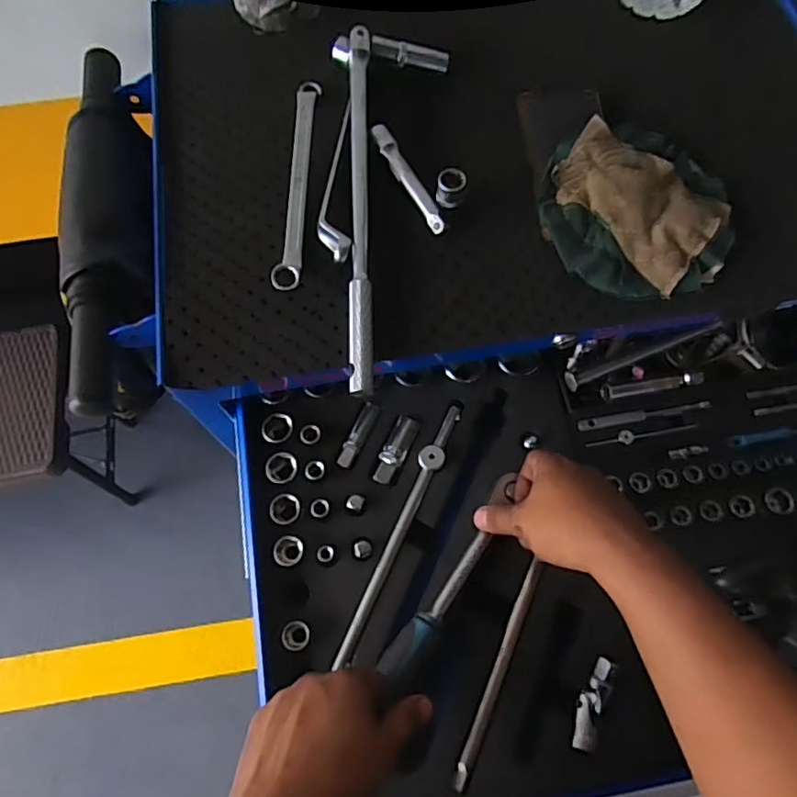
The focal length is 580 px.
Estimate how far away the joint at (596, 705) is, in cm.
44.6
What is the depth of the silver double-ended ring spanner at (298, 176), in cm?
51.7
